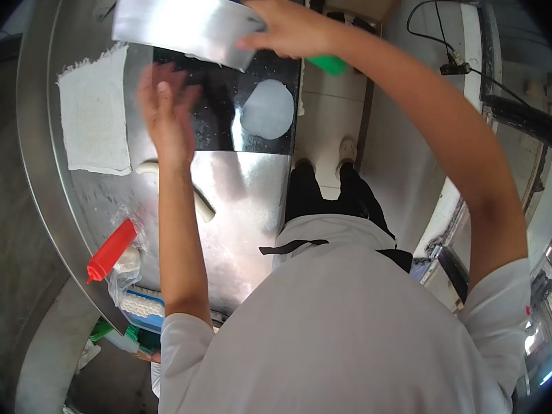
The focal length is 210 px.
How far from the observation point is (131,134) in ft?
1.400

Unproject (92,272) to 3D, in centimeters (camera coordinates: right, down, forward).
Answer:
(-47.8, 16.8, 37.8)

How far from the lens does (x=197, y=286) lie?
307 millimetres

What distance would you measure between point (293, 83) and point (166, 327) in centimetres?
47.8

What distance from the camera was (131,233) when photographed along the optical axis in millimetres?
528

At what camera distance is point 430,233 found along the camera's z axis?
1.806 feet

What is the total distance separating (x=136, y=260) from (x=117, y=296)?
22.5 centimetres

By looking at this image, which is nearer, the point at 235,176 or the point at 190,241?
the point at 190,241

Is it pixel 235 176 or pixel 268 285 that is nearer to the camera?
pixel 268 285

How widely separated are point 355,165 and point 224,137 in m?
0.993

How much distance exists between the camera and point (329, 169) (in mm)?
1306

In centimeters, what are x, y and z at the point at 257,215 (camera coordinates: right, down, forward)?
(-4.7, 2.2, 53.4)

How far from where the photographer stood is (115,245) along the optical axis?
18.52 inches

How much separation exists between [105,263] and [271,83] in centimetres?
59.7

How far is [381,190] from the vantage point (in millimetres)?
919

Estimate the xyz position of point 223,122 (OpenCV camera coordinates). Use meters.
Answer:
(-0.106, -0.173, 0.398)

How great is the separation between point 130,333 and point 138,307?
934 millimetres

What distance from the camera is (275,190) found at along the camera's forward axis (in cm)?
50.5

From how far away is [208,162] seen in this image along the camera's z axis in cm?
45.8

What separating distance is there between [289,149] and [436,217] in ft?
1.656
